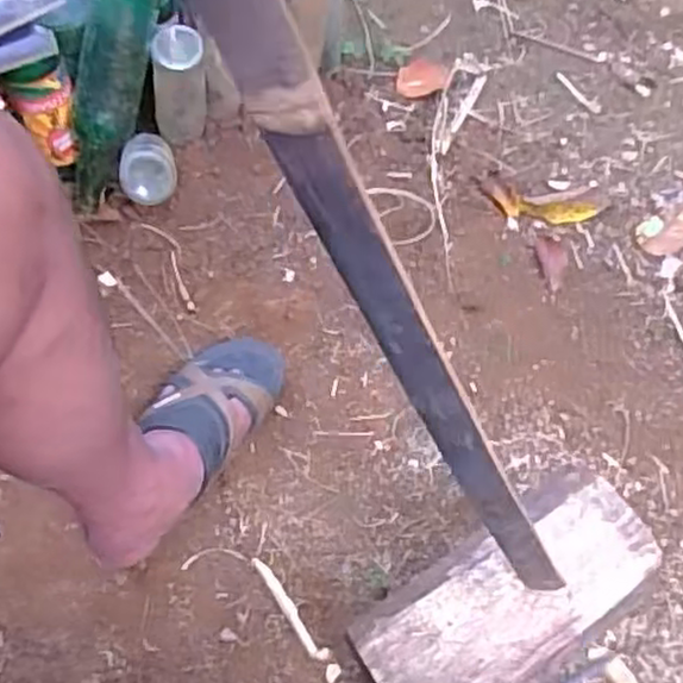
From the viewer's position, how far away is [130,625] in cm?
77.7

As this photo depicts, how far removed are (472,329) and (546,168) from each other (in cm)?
28.0

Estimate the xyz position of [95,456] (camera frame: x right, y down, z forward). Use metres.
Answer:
(-0.187, 0.088, 0.618)

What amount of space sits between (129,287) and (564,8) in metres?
0.82

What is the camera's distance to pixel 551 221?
1.05m

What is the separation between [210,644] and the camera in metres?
0.78

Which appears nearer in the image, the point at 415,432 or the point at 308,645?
the point at 308,645

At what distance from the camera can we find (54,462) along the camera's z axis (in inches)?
23.53

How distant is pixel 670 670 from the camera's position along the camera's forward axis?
77.5cm

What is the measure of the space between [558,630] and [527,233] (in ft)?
1.71

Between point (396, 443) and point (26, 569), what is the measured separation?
398 mm

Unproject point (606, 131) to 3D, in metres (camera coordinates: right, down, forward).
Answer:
(0.358, -0.282, 1.169)

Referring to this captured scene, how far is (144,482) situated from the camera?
0.73 m

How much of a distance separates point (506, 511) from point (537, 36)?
0.93m

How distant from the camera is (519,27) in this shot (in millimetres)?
1284

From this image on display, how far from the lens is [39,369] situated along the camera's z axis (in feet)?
1.74

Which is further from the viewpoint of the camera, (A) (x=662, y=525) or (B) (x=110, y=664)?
(A) (x=662, y=525)

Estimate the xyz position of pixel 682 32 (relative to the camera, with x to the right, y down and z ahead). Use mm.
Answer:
(508, -458, 1298)

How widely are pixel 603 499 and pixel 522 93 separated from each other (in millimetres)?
681

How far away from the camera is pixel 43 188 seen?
1.607ft
